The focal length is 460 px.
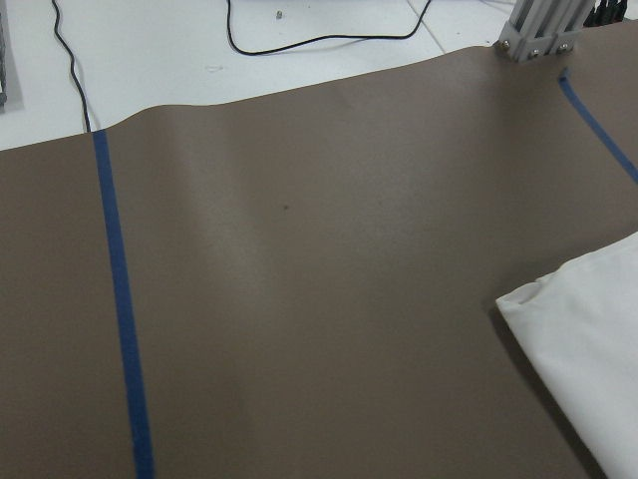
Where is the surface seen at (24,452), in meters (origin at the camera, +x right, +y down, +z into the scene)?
(-0.161, 0.114, 0.250)

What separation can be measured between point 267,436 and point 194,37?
20.41 inches

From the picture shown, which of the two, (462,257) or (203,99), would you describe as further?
(203,99)

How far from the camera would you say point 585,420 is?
0.272m

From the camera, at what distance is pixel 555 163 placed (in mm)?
376

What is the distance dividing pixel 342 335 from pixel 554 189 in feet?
0.684

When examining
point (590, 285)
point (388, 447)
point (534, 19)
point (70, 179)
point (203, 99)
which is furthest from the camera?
point (203, 99)

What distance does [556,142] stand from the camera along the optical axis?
0.387m

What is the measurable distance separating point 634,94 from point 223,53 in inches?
17.77

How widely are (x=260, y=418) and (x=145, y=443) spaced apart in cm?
6.5

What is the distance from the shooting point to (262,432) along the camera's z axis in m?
0.263

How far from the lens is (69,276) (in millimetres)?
305

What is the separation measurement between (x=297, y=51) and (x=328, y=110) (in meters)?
0.239

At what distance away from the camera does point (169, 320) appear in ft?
0.963

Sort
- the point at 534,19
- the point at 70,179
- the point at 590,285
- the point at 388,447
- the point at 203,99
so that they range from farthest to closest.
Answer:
the point at 203,99, the point at 534,19, the point at 70,179, the point at 590,285, the point at 388,447

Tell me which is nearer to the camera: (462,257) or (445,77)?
(462,257)

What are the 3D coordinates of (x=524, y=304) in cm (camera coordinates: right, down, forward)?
(13.7, 4.2, 30.9)

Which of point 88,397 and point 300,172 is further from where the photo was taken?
point 300,172

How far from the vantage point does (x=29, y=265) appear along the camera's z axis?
1.010 feet

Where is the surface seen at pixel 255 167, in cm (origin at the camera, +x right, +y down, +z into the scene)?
(-4.9, -5.8, 36.0)

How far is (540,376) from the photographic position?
11.25 inches

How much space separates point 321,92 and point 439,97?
4.08 inches

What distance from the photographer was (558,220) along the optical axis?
0.347 metres
